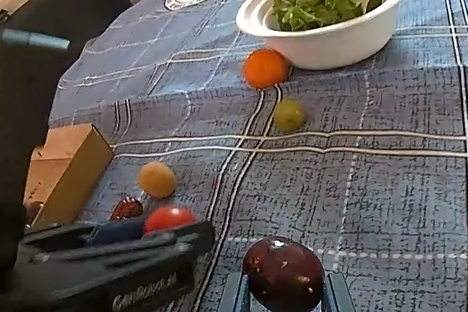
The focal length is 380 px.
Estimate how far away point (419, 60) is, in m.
0.277
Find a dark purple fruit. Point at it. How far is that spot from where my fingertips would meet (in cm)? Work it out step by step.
Where the fingertips would meet: at (285, 290), depth ≈ 12.9 cm
Dark purple fruit: at (283, 277), depth ≈ 11.7 cm
Ahead = object depth - fingertip depth = 11.7 - 12.9 = -1.2 cm
Right of the fingertips ≈ -0.1 cm
Down from the fingertips ≈ -0.8 cm
Total distance = √(ahead² + right² + down²) = √((-1.2)² + (-0.1)² + (-0.8)²) = 1.4 cm
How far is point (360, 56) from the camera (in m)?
0.282
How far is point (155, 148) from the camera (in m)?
0.308
